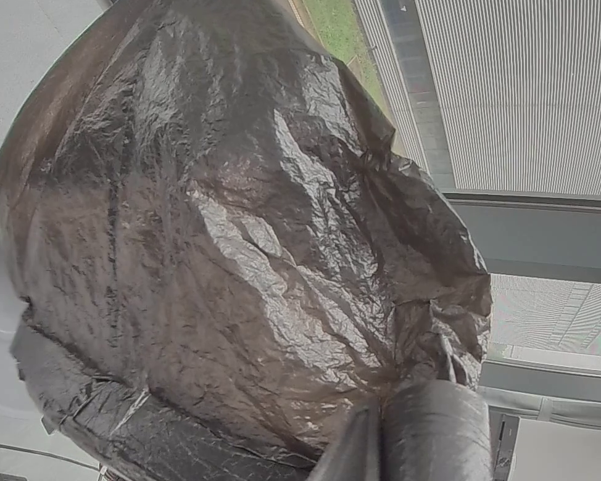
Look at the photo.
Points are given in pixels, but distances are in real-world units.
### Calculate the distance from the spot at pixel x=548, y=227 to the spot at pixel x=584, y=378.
1.57 meters

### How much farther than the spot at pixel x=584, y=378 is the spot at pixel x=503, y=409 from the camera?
0.33 meters

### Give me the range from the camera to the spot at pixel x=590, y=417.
1.33 meters

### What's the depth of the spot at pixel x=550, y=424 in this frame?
1.45 meters

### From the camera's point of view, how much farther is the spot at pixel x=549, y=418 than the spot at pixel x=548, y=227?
0.96 meters

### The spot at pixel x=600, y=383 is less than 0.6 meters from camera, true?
no

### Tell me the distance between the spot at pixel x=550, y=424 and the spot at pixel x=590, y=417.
0.28 meters

